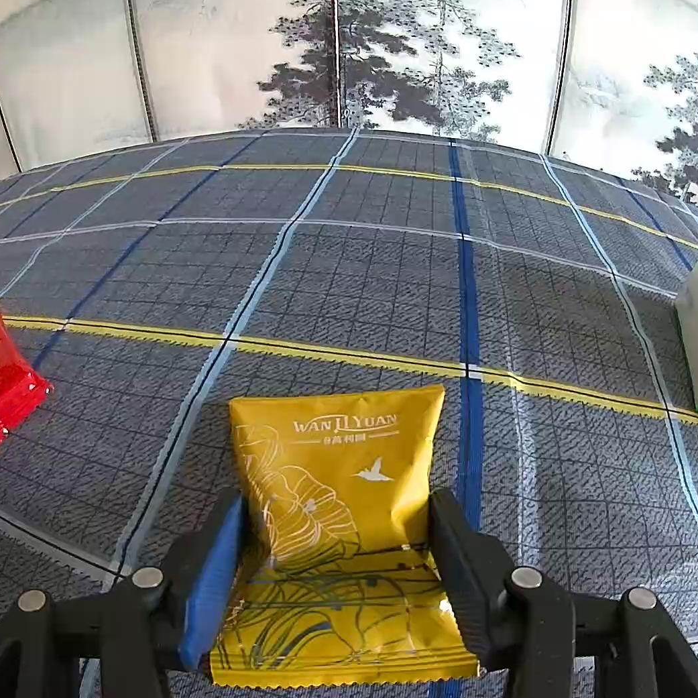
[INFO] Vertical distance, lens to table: 121 millimeters
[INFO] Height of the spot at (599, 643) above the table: 44 millimeters
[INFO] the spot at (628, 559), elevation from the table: 0 millimeters
